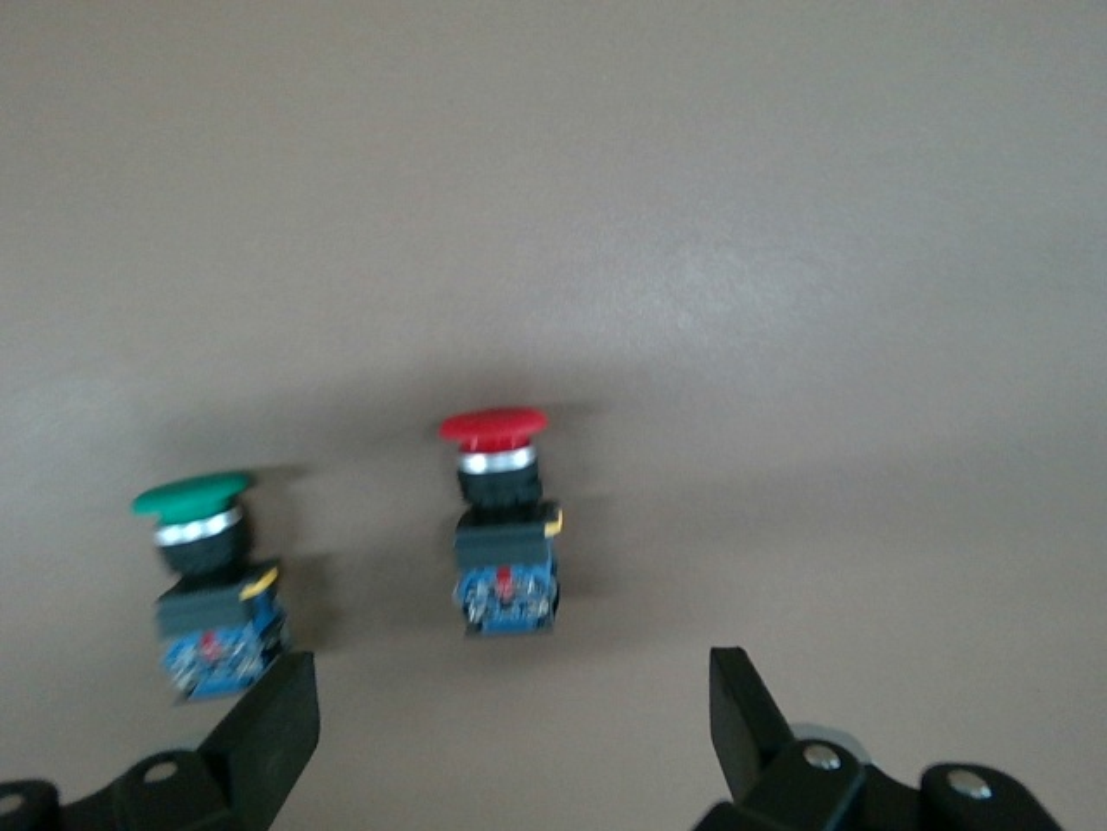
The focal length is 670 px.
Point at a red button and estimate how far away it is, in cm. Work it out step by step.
Position in the image: (486, 431)
Opposite edges: (440, 431), (540, 431)
Size in the image = 540 − 440 = 100 px
Physical size ≈ 3.7 cm
Distance from the camera = focal length × physical size / size in the image = 670 × 3.7 / 100 = 24.8 cm
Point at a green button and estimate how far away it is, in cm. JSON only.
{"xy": [198, 497], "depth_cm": 24.7}
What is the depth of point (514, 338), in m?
0.265
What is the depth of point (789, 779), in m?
0.099
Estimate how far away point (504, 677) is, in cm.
27.9
